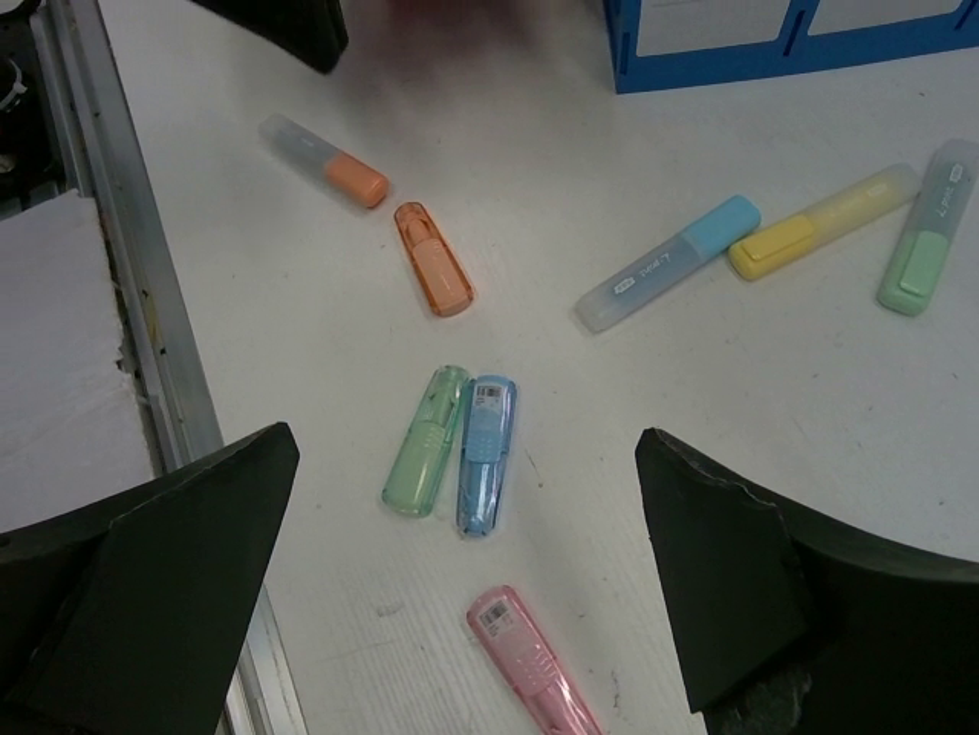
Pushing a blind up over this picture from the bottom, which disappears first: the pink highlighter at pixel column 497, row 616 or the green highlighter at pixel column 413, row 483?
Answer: The pink highlighter
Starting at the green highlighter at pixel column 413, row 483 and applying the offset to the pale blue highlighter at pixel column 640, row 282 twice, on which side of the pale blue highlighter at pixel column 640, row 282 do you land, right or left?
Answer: Right
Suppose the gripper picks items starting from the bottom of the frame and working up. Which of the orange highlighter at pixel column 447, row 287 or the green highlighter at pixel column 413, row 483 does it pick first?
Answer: The green highlighter
